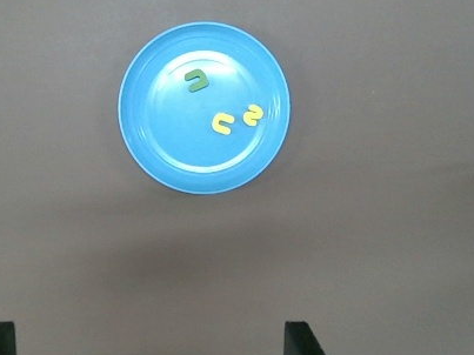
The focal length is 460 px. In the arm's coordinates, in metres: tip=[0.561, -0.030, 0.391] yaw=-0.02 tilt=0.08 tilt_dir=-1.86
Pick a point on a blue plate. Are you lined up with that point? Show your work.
Blue plate: pixel (191, 151)
Spot straight below the gripper: (178, 156)
Offset right in the picture ~ 0.015 m
Offset up in the picture ~ 0.006 m
Picture right, in the arm's axes = (cos(yaw), sin(yaw)) = (cos(-0.02), sin(-0.02)) = (1.000, -0.020)
Picture up, in the arm's axes = (-sin(yaw), cos(yaw)) = (0.020, 1.000)
Move = offset right * picture right + offset up * picture up = 0.015 * (1.000, -0.020) + 0.006 * (0.020, 1.000) = (0.015, 0.006) m
Goal = tip + move = (0.561, -0.030) + (0.015, 0.006) = (0.576, -0.024) m
Distance to move = sqrt(0.015**2 + 0.006**2) = 0.016 m
Lined up (within 0.02 m)? 0.016 < 0.02, so yes
